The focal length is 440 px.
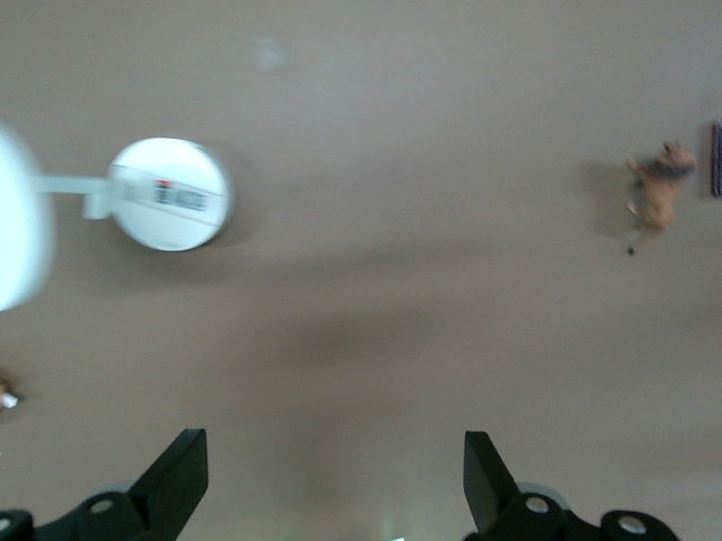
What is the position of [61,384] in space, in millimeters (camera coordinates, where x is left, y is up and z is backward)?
(375, -136, -536)

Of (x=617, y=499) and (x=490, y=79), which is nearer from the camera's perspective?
(x=490, y=79)

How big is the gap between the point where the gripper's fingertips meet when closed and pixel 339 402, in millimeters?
408

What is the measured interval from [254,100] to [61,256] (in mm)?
284

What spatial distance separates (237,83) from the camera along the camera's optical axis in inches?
18.07

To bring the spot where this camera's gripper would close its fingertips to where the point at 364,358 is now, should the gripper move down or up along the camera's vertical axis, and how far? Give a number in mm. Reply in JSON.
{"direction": "down", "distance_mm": 42}

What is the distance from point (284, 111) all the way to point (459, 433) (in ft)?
1.487

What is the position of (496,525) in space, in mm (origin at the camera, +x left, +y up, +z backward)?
(-30, -56, -98)

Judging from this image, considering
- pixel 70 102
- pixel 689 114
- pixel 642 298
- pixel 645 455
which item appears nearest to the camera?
pixel 70 102

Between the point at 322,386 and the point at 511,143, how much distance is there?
1.201ft

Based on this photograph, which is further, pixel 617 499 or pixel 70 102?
pixel 617 499

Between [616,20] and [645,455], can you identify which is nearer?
[616,20]

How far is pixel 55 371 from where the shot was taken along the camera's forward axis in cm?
53.1

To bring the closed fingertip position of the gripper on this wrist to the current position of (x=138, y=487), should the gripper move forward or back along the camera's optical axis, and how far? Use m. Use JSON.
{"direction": "back", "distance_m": 0.048}

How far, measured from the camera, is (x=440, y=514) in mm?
610

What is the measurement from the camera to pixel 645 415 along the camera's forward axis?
1.915 feet

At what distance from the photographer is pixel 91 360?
1.737ft

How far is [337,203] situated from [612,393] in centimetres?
43.6

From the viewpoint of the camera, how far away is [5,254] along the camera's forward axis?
9.72 inches

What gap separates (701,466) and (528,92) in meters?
0.568

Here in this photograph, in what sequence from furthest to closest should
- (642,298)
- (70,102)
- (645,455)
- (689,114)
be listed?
(645,455)
(642,298)
(689,114)
(70,102)

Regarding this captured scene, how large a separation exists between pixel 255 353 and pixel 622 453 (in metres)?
0.516

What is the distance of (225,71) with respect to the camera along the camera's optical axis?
1.494ft

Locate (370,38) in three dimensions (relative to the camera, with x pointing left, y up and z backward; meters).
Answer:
(-0.006, 0.247, -0.454)

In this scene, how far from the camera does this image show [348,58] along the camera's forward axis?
457 mm

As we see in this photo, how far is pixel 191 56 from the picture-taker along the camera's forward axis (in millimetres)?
450

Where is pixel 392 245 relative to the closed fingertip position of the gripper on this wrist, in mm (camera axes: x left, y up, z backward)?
(-42, 97, -346)
